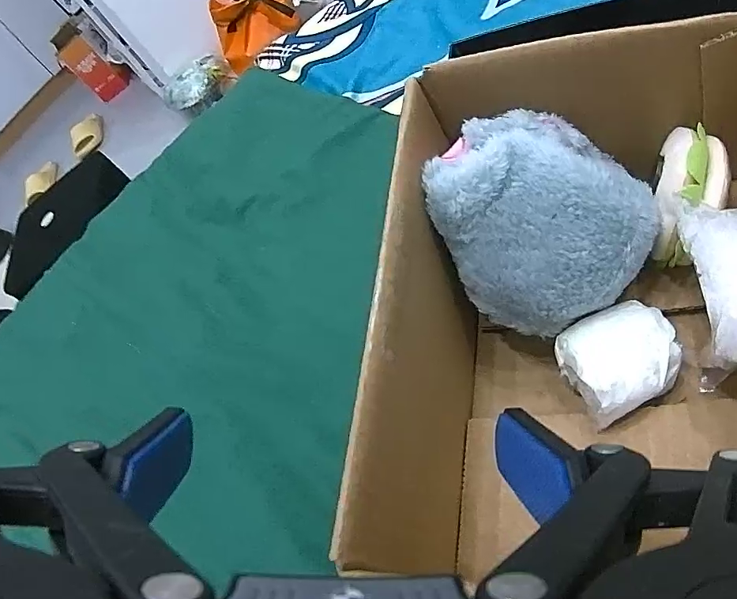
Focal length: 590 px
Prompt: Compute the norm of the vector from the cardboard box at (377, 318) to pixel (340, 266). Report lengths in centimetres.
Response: About 16.6 cm

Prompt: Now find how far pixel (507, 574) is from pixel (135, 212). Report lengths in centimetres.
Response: About 47.2 cm

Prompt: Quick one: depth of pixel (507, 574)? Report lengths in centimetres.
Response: About 6.2 cm

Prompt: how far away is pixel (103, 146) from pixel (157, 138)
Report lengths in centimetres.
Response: About 28.4 cm

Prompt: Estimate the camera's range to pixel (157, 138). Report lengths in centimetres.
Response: About 143.5 cm

